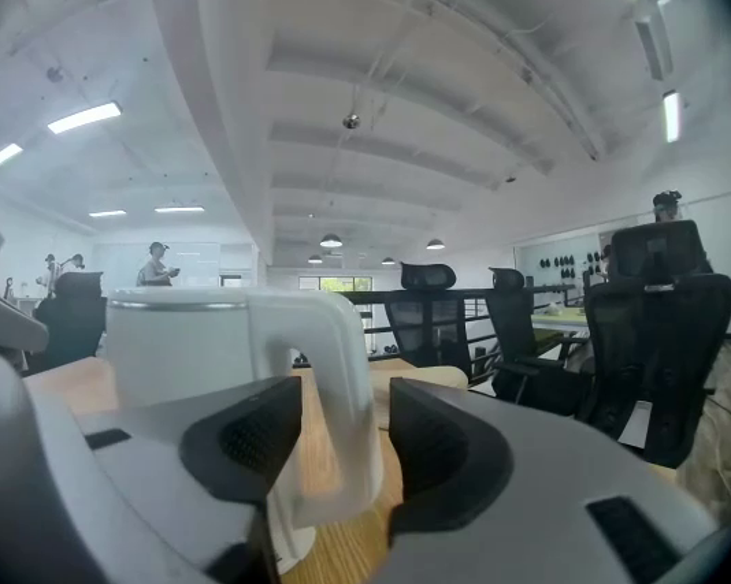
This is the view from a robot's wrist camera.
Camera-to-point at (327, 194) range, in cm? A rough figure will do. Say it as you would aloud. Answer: four hundred sixty-seven centimetres
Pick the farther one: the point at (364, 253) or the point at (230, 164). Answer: the point at (364, 253)
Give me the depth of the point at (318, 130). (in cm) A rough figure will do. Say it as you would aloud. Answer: two hundred seventy-seven centimetres
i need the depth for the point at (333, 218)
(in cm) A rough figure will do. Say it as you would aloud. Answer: five hundred eighty-three centimetres
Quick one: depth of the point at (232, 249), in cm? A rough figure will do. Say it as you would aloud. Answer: four hundred seventy-four centimetres
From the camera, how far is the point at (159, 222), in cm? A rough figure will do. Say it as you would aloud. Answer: three hundred seventy centimetres
